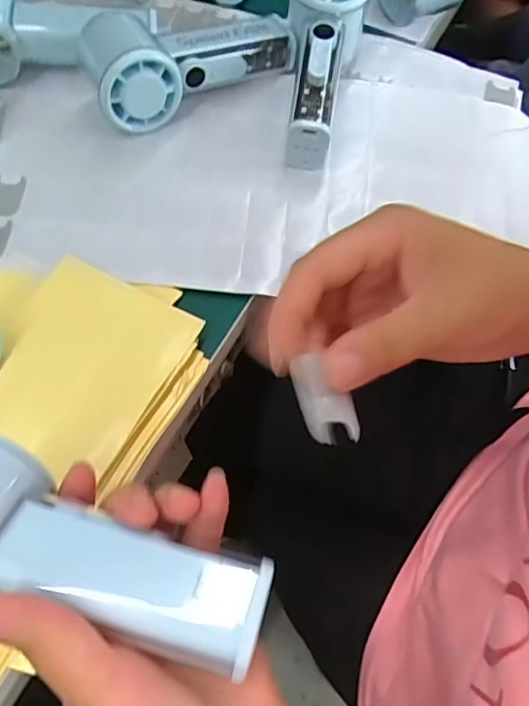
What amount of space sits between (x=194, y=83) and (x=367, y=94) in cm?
13.1

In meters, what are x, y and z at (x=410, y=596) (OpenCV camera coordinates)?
(0.105, 0.175, 0.388)

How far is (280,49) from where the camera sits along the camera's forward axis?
42.2 cm

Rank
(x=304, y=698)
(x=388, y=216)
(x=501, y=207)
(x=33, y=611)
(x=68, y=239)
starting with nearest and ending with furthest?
(x=33, y=611), (x=388, y=216), (x=68, y=239), (x=501, y=207), (x=304, y=698)

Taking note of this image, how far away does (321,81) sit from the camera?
1.229 ft

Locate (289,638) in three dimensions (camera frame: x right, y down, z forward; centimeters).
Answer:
(2.5, 28.0, 53.1)

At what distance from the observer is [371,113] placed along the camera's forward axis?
0.41 m

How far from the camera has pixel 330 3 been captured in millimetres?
391

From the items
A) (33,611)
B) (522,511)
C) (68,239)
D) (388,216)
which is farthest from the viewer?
(68,239)

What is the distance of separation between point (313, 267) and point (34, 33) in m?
0.33

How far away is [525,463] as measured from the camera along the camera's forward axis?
36.9 cm

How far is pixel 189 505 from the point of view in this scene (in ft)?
0.69

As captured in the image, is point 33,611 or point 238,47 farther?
point 238,47

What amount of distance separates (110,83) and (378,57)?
0.721 ft

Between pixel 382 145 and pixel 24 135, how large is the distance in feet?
0.86

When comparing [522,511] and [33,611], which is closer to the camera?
[33,611]

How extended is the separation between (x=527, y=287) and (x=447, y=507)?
24.2cm

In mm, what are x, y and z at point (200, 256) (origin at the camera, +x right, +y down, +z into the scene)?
(-42, -64, 366)

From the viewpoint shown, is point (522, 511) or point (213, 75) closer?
point (522, 511)

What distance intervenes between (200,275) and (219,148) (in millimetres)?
110

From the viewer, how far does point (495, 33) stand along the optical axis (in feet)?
2.56

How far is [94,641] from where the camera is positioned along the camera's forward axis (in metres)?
0.18

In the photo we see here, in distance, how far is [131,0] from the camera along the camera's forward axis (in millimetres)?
473
